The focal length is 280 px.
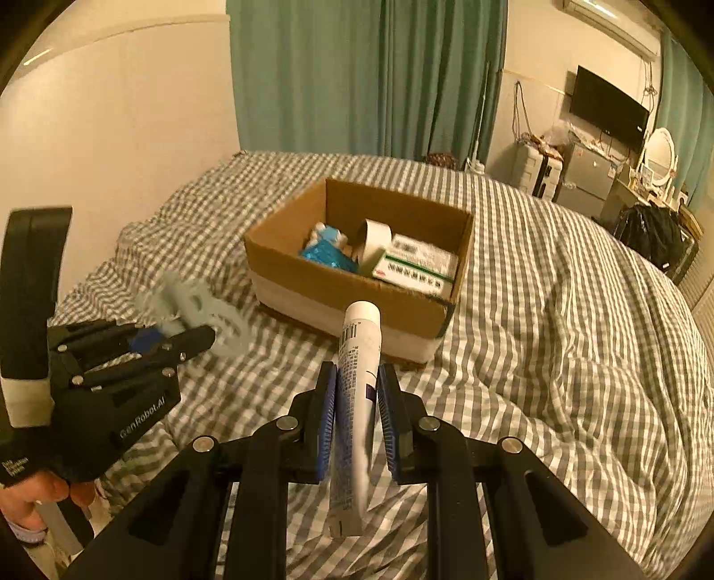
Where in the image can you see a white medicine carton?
(417, 266)

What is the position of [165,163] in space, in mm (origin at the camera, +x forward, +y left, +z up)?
(489, 466, 331)

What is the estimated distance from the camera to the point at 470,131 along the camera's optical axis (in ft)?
5.939

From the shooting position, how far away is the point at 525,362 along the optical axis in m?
0.295

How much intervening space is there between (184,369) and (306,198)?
0.884 ft

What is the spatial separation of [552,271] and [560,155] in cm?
166.6

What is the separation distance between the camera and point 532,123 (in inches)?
57.44

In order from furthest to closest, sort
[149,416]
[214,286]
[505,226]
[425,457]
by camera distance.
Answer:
[505,226]
[214,286]
[149,416]
[425,457]

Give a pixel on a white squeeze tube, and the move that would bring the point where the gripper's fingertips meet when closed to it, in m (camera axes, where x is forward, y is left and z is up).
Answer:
(359, 370), offset (-0.021, 0.000, 0.008)

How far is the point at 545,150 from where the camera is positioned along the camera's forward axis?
4.274 ft

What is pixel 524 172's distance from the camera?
4.676 feet

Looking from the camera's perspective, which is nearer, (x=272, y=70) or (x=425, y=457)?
(x=425, y=457)

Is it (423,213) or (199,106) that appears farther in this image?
(199,106)

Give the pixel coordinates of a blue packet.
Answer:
[328, 259]

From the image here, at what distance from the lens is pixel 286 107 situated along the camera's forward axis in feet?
3.102

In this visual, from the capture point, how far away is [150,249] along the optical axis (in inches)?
15.67

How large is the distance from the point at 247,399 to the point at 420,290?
206 mm

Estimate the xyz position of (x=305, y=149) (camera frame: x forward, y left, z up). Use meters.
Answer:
(1.185, 0.249, 0.727)

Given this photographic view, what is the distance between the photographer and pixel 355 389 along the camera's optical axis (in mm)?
102

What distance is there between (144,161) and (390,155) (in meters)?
2.129
